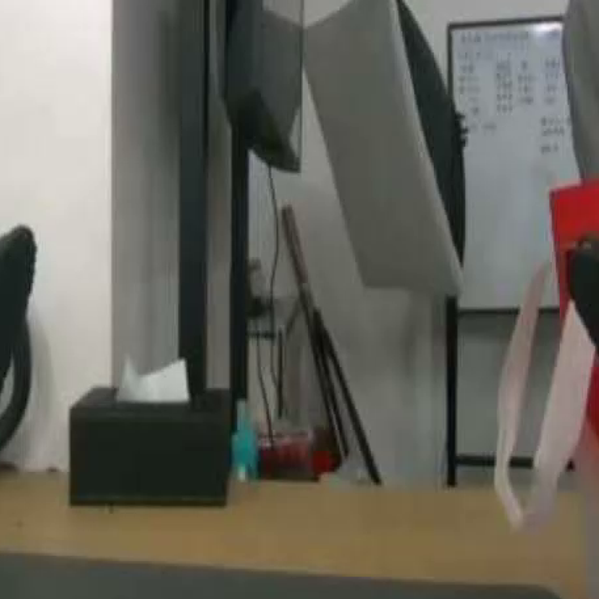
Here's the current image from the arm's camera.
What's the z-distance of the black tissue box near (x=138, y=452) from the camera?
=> 81.0 cm
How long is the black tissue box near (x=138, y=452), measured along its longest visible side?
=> 20.2 cm
